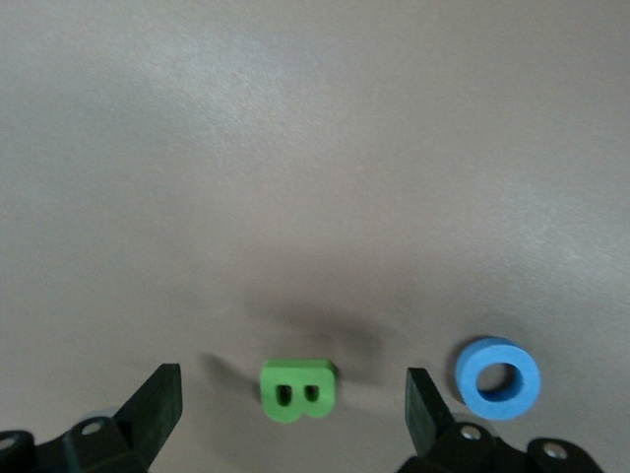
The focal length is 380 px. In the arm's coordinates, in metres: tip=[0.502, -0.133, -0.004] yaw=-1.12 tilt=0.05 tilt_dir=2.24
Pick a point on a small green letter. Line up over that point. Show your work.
Small green letter: at (296, 386)
Spot straight below the gripper: (294, 385)
Error right in the picture ≈ 0.001 m
Error up in the picture ≈ 0.002 m
Picture right, in the arm's axes = (cos(yaw), sin(yaw)) = (cos(-1.12), sin(-1.12)) = (0.436, -0.900)
Picture up, in the arm's axes = (-sin(yaw), cos(yaw)) = (0.900, 0.436)
Move = error right × picture right + error up × picture up = 0.001 × (0.436, -0.900) + 0.002 × (0.900, 0.436) = (0.002, 0.000) m
Goal = tip + move = (0.502, -0.133) + (0.002, 0.000) = (0.504, -0.133) m
Length of the move = √(0.002² + 0.000²) = 0.002 m
Lined up before moving (within 0.02 m)? 0.002 < 0.02, so yes
